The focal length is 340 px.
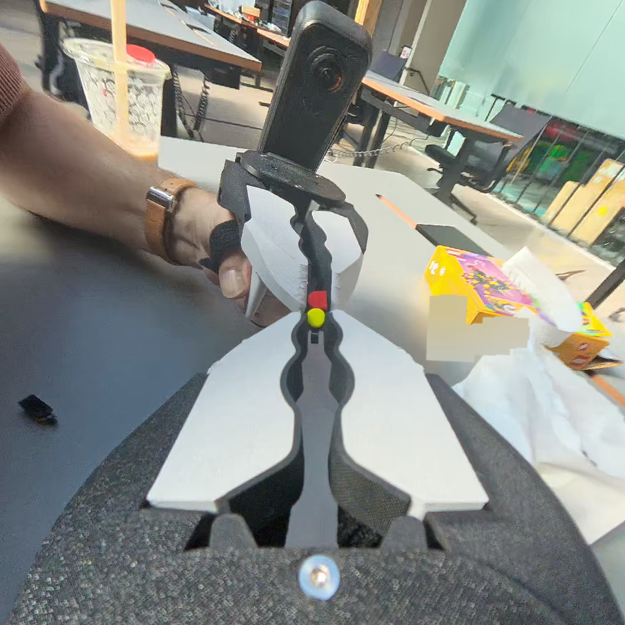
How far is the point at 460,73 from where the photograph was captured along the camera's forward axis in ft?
15.13

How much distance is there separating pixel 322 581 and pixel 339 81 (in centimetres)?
23.7

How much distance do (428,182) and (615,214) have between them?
1.85 metres

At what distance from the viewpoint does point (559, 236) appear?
368.6cm

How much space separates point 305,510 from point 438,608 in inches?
6.46

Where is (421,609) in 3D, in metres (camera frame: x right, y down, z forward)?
(0.015, 0.041, 0.042)

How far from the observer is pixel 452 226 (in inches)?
25.30

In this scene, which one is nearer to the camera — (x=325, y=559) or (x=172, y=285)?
(x=325, y=559)

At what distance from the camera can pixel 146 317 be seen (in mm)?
278

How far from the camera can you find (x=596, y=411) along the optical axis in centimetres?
20.0

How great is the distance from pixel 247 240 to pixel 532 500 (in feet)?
0.48

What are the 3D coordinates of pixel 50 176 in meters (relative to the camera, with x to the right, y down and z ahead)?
(-0.226, -0.115, 0.310)

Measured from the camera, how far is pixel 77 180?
0.31m

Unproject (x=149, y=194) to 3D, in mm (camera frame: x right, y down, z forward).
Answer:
(-131, -93, 287)

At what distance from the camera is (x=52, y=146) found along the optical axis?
30.7cm

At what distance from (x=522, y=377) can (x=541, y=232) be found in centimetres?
420.3

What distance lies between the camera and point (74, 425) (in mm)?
197

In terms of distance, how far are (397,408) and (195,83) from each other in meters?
4.53

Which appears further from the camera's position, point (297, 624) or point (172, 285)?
point (172, 285)

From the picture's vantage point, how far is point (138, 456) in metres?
0.07
